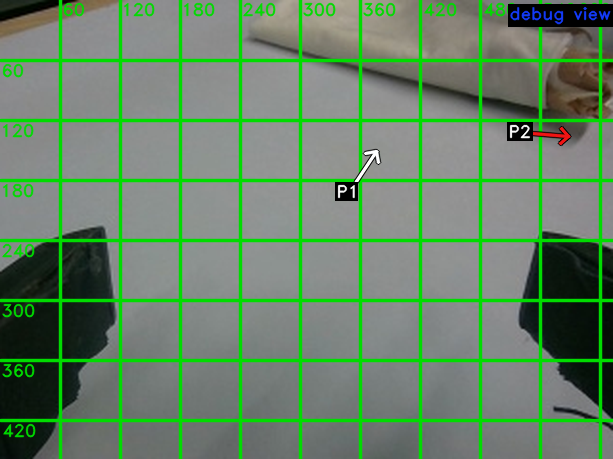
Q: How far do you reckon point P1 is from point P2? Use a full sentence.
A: As the crow flies, point P1 to point P2 is 10.9 centimetres.
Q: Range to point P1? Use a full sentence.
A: In this image, the depth of point P1 is roughly 22.0 centimetres.
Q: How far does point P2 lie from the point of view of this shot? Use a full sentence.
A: The image puts point P2 at a depth of 23.7 centimetres.
